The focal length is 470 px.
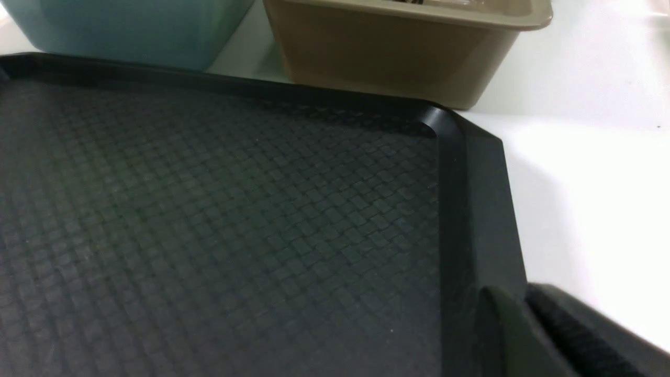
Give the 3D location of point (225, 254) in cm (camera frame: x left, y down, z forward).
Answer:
(6.9, 3.4, 27.7)

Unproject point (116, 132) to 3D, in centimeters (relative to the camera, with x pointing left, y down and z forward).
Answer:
(17.0, -4.8, 35.5)

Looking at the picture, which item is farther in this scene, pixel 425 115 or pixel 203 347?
pixel 425 115

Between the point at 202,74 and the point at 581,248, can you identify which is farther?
the point at 202,74

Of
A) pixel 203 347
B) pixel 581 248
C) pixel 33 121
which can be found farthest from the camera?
pixel 33 121

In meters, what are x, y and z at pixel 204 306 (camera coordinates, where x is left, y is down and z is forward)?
(0.074, 0.057, 0.251)

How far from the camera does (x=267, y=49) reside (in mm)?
464

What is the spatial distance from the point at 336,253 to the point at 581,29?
43.0 centimetres

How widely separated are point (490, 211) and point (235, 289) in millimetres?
147

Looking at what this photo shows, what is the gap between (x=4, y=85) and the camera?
393mm

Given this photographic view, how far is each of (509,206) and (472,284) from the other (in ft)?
0.19

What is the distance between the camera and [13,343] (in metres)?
0.23

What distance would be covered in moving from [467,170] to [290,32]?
181mm

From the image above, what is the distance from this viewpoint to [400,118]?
1.271 feet

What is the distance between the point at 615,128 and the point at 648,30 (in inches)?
9.24

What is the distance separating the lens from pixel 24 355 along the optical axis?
22.7 centimetres

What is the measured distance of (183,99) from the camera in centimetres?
39.0

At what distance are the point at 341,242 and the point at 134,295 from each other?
0.387ft

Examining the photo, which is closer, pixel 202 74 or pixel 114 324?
pixel 114 324

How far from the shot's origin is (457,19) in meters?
0.32

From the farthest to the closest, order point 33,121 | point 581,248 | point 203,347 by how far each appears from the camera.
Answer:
point 33,121 → point 581,248 → point 203,347

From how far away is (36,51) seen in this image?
1.424 feet

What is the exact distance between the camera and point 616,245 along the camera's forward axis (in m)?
0.30
